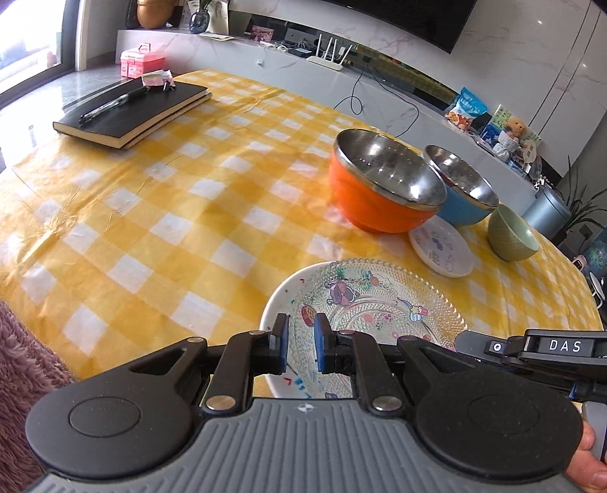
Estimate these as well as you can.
Tell me how far into the scene the larger white plate at [271, 303] sits, measured from the camera. In m, please. Digits only.
0.183
Which one is closer to the lens, the yellow checked tablecloth at [171, 212] or pixel [117, 257], in this image?
pixel [117, 257]
In this image, which is closer: the orange steel-lined bowl at [383, 197] or the small white plate at [442, 247]?
orange steel-lined bowl
